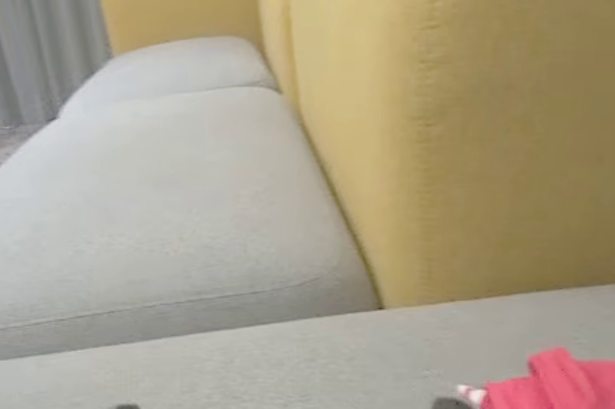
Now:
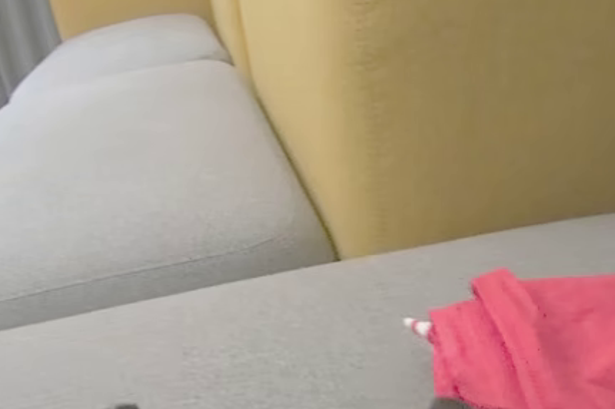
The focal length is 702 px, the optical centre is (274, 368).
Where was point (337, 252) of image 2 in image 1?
[380, 298]
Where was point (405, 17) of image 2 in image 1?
[467, 78]
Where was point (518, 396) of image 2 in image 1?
out of view
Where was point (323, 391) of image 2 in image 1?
out of view
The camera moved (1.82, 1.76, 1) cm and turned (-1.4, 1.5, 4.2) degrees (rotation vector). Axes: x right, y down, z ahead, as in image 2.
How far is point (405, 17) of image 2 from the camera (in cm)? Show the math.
Match in image 1: (467, 78)
Lens distortion: small
With the camera's turn undone = (467, 78) rotated by (1.4, -1.5, -4.2) degrees = (427, 47)
Shift in y = 47 - 17 = 30 px
Pixels from centre = 47 - 368 = -321 px
Depth = (focal length × move down - pixels from centre × move ahead) / shift = (702 × 1.76 - (-321) × 1) / 30 = (1235.52 - (-321)) / 30 = 1556.52 / 30 = 51.9 cm
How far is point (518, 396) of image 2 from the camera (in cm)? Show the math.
Match in image 1: out of view, so can't triangulate
Estimated depth ≈ 25.1 cm
